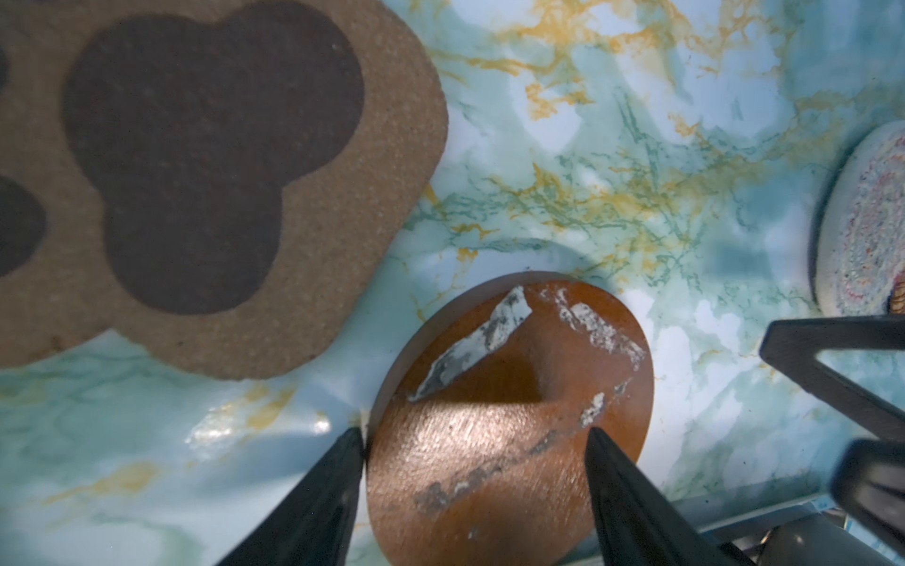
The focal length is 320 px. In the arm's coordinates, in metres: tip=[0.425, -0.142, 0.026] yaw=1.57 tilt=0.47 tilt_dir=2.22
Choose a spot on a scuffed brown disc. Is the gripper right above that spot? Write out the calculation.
Scuffed brown disc: pixel (475, 461)
Where the gripper would land: (466, 441)
Error right in the image ~ 0.003 m
Error up in the image ~ -0.008 m
Image right, in the arm's axes = (cos(yaw), sin(yaw)) = (cos(1.57), sin(1.57)) = (0.001, 1.000)
Image up, in the arm's axes = (-sin(yaw), cos(yaw)) = (-1.000, 0.001)
Move = error right * image right + error up * image up = 0.003 * (0.001, 1.000) + (-0.008) * (-1.000, 0.001) = (0.008, 0.003) m
New position = tip + move = (0.425, -0.142) + (0.008, 0.003) = (0.433, -0.139) m
Length of the move = sqrt(0.008**2 + 0.003**2) = 0.009 m
Lined up (within 0.02 m)? 0.009 < 0.02, so yes
